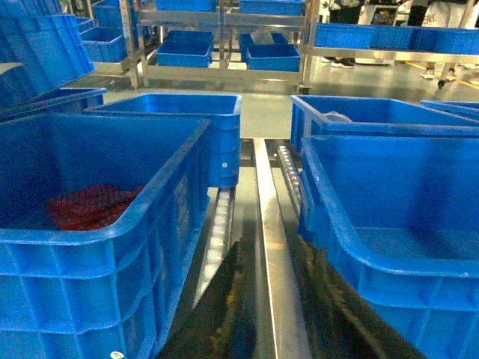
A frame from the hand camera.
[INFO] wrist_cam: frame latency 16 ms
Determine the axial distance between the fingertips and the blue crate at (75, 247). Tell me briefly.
Something like 61 millimeters.
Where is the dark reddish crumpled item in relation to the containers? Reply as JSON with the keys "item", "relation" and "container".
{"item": "dark reddish crumpled item", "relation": "in", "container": "blue crate on the left"}
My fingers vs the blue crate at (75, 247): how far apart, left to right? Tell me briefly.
From here, 109 millimeters left.
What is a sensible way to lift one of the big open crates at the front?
Grip opposite rims and keep it level.
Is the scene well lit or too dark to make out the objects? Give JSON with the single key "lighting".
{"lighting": "well lit"}
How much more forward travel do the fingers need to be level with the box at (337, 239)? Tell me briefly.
Roughly 89 millimeters ahead of the tips.
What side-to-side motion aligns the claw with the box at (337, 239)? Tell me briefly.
Estimate: 56 millimeters right.
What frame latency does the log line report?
16 ms
